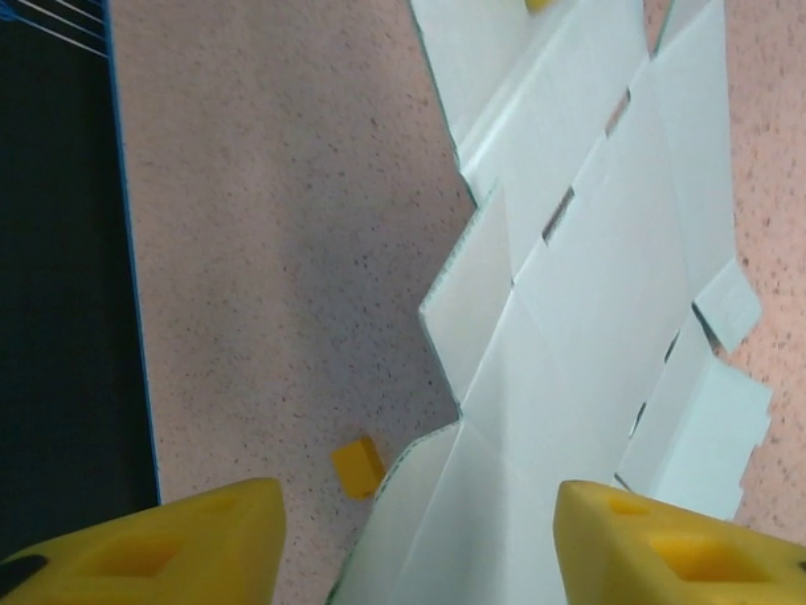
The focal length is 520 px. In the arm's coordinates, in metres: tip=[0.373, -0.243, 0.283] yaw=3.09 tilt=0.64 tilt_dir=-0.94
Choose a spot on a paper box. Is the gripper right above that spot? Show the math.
Paper box: pixel (575, 307)
Spot straight below the gripper: (484, 457)
Gap right in the picture ~ 0.014 m
Gap up in the picture ~ 0.038 m
Picture right, in the arm's axes = (cos(yaw), sin(yaw)) = (cos(3.09), sin(3.09)) = (-0.999, 0.052)
Picture up, in the arm's axes = (-sin(yaw), cos(yaw)) = (-0.052, -0.999)
Move = gap right * picture right + gap up * picture up = 0.014 * (-0.999, 0.052) + 0.038 * (-0.052, -0.999) = (-0.016, -0.037) m
Goal = tip + move = (0.373, -0.243) + (-0.016, -0.037) = (0.357, -0.280) m
Distance to move = sqrt((-0.016)**2 + (-0.037)**2) = 0.040 m
Lined up (within 0.02 m)? 0.040 >= 0.02, so no
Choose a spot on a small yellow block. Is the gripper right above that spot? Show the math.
Small yellow block: pixel (360, 469)
Spot straight below the gripper: (484, 457)
Gap right in the picture ~ -0.168 m
Gap up in the picture ~ -0.081 m
Picture right, in the arm's axes = (cos(yaw), sin(yaw)) = (cos(3.09), sin(3.09)) = (-0.999, 0.052)
Picture up, in the arm's axes = (-sin(yaw), cos(yaw)) = (-0.052, -0.999)
Move = gap right * picture right + gap up * picture up = -0.168 * (-0.999, 0.052) + (-0.081) * (-0.052, -0.999) = (0.172, 0.072) m
Goal = tip + move = (0.373, -0.243) + (0.172, 0.072) = (0.545, -0.171) m
Distance to move = sqrt(0.172**2 + 0.072**2) = 0.186 m
Lined up (within 0.02 m)? 0.186 >= 0.02, so no
